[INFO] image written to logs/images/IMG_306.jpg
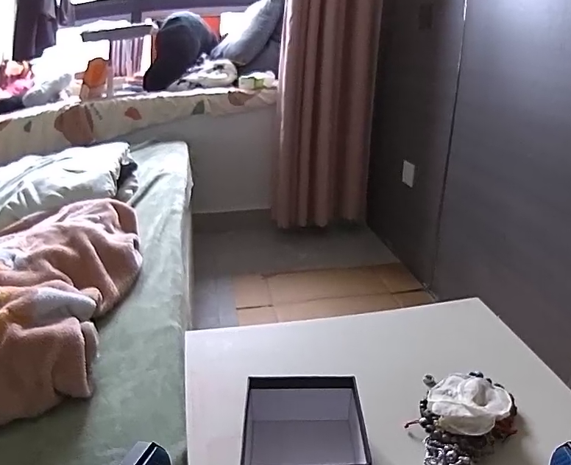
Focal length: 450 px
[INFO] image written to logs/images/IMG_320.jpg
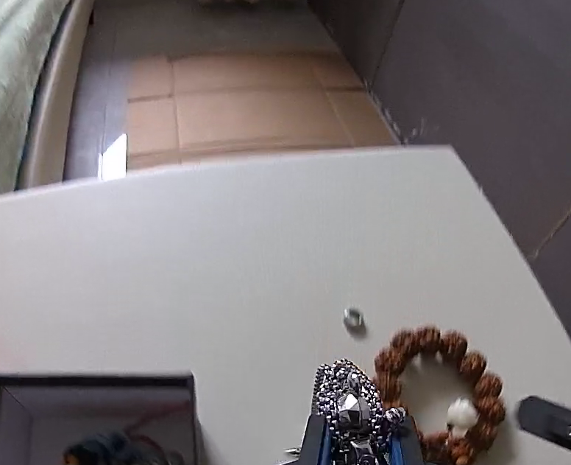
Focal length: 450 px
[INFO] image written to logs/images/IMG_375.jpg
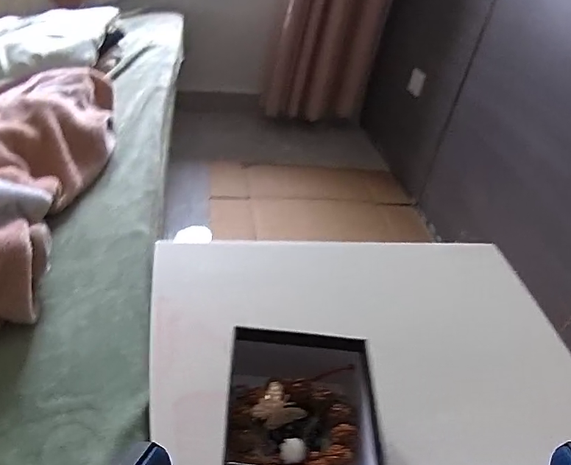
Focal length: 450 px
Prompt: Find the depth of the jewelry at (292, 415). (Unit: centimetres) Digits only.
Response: 31.1

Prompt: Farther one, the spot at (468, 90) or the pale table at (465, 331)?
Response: spot at (468, 90)

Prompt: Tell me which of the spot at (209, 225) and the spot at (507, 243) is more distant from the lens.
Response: spot at (209, 225)

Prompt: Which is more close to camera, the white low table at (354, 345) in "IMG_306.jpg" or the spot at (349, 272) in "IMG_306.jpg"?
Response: white low table at (354, 345) in "IMG_306.jpg"

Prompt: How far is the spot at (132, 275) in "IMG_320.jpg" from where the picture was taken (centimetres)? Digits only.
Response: 28.5

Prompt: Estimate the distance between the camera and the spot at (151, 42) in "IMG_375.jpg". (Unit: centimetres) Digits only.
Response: 118.2

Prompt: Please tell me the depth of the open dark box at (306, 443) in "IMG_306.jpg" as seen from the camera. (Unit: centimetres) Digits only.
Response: 35.2

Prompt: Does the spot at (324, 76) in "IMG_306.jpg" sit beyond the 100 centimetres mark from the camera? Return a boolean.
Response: true

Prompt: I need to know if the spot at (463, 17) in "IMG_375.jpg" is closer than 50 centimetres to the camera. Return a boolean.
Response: false

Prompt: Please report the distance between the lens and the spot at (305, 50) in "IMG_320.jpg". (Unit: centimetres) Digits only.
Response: 143.3

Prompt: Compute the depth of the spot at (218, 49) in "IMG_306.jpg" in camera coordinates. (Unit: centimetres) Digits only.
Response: 224.0

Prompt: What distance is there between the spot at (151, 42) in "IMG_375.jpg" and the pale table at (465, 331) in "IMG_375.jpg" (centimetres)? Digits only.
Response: 114.4

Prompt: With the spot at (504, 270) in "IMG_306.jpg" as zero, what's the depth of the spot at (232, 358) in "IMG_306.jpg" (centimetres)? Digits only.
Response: -57.9

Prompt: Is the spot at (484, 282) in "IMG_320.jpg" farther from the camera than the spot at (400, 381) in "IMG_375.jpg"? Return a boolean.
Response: false

